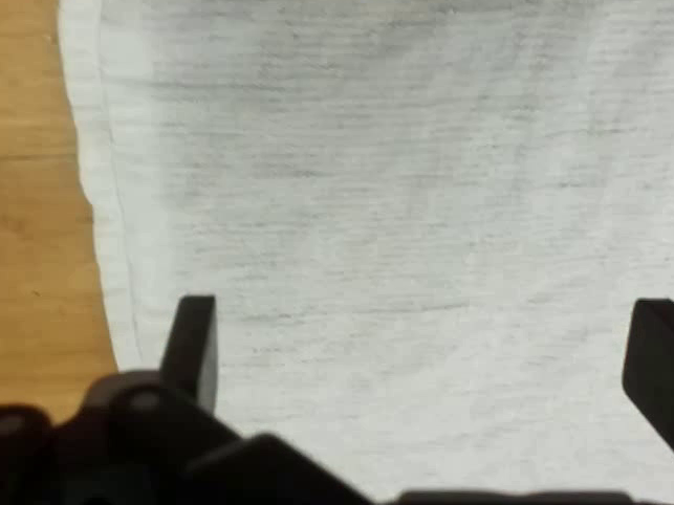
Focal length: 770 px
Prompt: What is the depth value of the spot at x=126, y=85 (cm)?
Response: 30.8

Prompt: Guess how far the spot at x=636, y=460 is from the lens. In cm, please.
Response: 49.8

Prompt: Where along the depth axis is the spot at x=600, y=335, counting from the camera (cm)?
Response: 42.4

